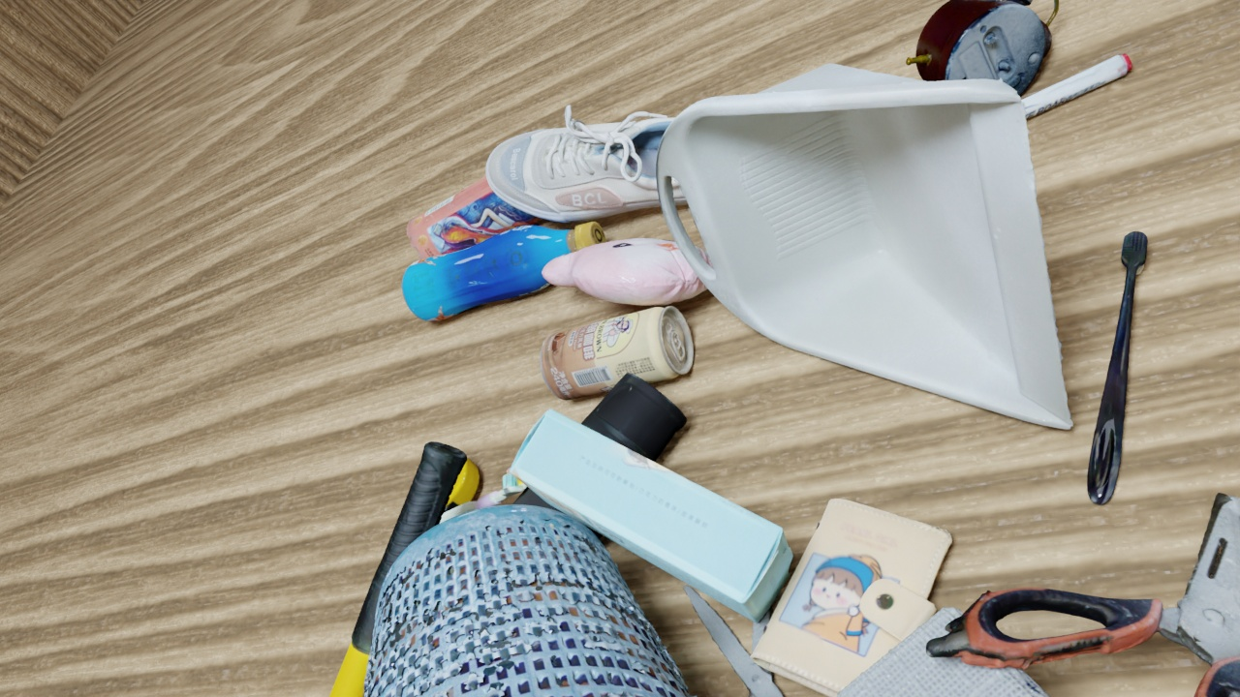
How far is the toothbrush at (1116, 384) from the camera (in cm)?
52.5
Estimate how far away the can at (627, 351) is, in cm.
72.0
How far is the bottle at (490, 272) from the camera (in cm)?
86.5
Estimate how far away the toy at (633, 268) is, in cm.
74.8
